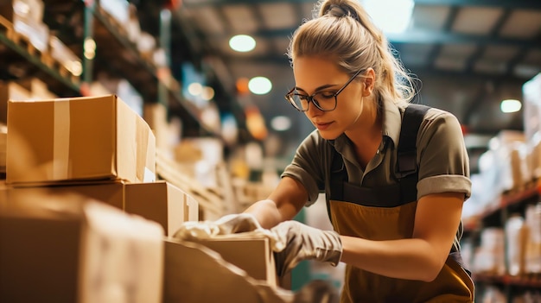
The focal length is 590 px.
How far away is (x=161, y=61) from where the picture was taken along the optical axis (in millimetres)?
6246

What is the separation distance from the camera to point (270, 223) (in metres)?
1.98

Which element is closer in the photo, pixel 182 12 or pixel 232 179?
pixel 232 179

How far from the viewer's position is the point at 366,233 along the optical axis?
6.66ft

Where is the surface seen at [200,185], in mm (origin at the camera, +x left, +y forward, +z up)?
(510, 4266, -244)

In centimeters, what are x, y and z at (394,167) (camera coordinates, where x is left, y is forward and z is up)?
(-41, 195, -5)

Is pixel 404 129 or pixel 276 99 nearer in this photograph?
pixel 404 129

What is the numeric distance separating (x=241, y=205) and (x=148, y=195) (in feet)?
12.6

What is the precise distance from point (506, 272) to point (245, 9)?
548 cm

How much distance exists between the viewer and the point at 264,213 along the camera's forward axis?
1960mm

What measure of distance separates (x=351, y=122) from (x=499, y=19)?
735 centimetres

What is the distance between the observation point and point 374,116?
2064 mm

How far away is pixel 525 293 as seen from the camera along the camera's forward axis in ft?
18.8

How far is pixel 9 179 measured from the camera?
1588mm

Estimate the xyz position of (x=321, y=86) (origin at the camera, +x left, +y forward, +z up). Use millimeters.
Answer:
(-164, 1877, 207)

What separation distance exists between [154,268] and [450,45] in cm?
916

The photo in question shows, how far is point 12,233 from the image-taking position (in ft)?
3.55

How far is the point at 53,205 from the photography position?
1.12 meters

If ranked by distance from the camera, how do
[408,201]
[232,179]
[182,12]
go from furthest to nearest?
[182,12] → [232,179] → [408,201]

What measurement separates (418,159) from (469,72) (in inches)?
372

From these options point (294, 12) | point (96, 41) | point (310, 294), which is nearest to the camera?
point (310, 294)

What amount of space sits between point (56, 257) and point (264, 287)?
448mm

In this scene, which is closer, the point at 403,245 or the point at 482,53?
the point at 403,245
